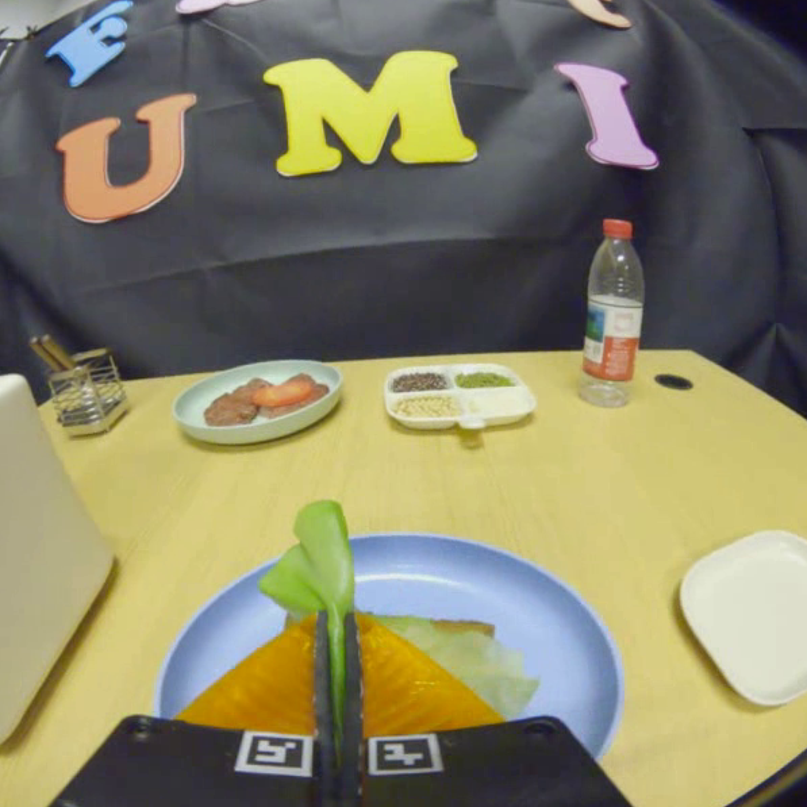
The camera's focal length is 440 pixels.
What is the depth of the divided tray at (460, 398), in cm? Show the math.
Physical span ≈ 16.6 cm
Opposite edges: (384, 396), (533, 396)
Apparent span = 533 - 384 = 149 px
Depth = focal length · physical span / apparent span = 440 · 16.6 / 149 = 49.0 cm
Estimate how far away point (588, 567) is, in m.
0.235
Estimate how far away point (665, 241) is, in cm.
60.3
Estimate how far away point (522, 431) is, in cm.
40.9
